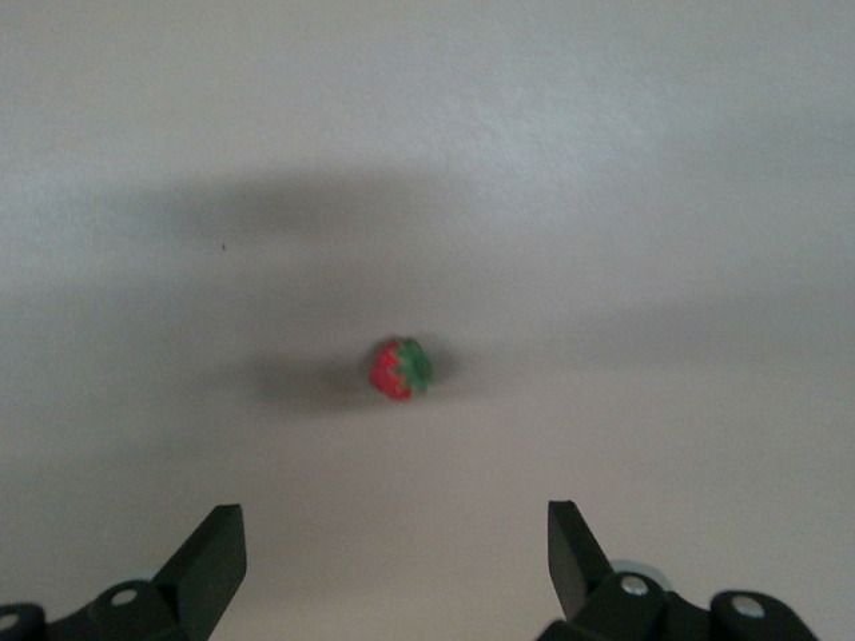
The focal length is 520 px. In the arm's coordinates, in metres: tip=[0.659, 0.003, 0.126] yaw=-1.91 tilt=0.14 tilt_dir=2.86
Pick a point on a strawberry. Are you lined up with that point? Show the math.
Strawberry: at (402, 370)
Going straight down, the gripper lands at: (406, 383)
Gap right in the image ≈ -0.002 m
Gap up in the image ≈ 0.007 m
Image right, in the arm's axes = (cos(yaw), sin(yaw)) = (cos(-1.91), sin(-1.91)) = (-0.333, -0.943)
Image up, in the arm's axes = (-sin(yaw), cos(yaw)) = (0.943, -0.333)
Move = gap right × image right + gap up × image up = -0.002 × (-0.333, -0.943) + 0.007 × (0.943, -0.333) = (0.007, 0.000) m
Goal = tip + move = (0.659, 0.003) + (0.007, 0.000) = (0.666, 0.003) m
Distance to move = √(0.007² + 0.000²) = 0.007 m
Lined up (within 0.02 m)? 0.007 < 0.02, so yes
